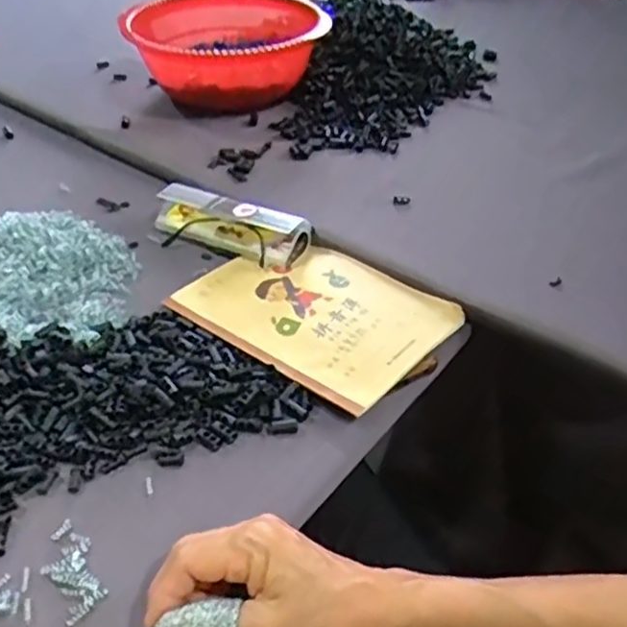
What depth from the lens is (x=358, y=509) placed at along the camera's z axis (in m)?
0.569

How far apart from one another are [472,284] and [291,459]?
0.763 metres

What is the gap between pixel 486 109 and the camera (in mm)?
884

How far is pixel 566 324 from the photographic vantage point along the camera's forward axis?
1088 millimetres

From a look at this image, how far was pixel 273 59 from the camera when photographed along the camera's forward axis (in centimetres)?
81.0

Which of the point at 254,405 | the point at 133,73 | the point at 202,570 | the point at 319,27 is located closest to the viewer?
the point at 202,570

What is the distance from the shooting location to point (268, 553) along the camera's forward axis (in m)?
0.339

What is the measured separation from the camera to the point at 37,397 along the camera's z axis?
492mm

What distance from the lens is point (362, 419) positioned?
0.482m

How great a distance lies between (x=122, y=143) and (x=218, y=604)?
600 mm

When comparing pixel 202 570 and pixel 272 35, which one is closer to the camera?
pixel 202 570

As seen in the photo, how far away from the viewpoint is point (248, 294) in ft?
1.916

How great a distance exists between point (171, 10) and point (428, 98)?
1.172 ft

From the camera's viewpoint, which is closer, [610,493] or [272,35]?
[610,493]

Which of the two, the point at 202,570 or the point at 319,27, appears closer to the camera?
the point at 202,570

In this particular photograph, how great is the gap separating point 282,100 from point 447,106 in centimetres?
20.7

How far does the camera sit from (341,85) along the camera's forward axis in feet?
2.759

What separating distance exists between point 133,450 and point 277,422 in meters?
0.100

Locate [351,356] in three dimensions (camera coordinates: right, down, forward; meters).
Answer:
(0.029, 0.033, 0.514)

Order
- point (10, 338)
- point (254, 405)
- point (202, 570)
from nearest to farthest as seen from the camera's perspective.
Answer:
point (202, 570), point (254, 405), point (10, 338)

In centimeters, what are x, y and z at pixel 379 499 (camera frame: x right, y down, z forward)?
(5.8, 16.3, 58.1)

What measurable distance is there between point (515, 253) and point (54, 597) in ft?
2.761

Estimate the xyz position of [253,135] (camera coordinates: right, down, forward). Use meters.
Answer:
(-0.068, -0.204, 0.790)
